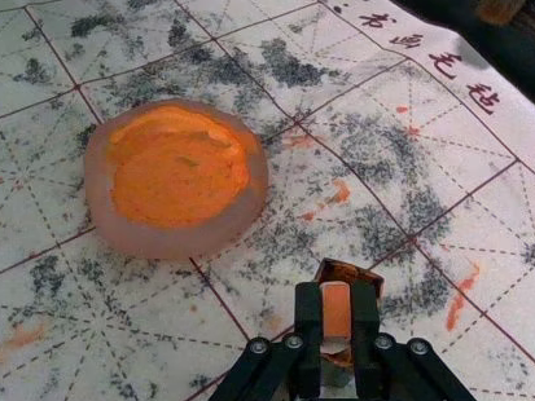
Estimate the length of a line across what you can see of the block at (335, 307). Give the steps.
Actual size ≈ 1.6 cm
Endpoints: (335, 282), (337, 338)
Size in the image = sqrt((337 - 335)^2 + (338 - 282)^2) = 56 px
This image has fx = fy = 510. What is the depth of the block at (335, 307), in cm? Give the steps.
Distance from the camera = focal length * actual size / size in the image = 510 * 1.6 / 56 = 14.6 cm
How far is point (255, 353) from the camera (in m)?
0.13
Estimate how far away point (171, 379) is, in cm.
21.2
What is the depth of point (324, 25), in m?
0.39
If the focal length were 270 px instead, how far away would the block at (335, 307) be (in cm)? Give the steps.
Distance from the camera = focal length * actual size / size in the image = 270 * 1.6 / 56 = 7.7 cm
